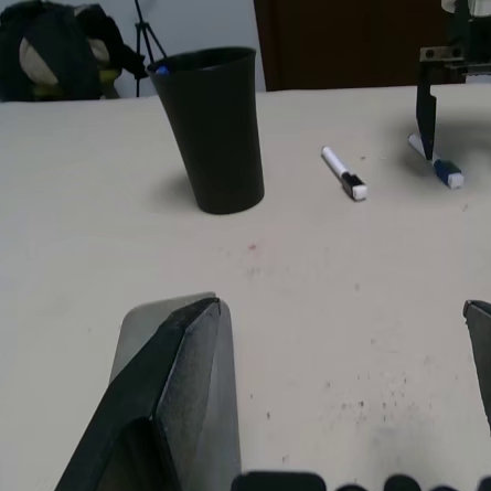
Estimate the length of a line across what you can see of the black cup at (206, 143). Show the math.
True span ~ 13.0 cm
Edges: (201, 51), (210, 212)
Apparent span = sqrt((210 - 201)**2 + (212 - 51)**2) = 161 px
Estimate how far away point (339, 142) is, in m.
0.461
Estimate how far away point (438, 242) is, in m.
0.295
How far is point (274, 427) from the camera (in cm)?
19.4
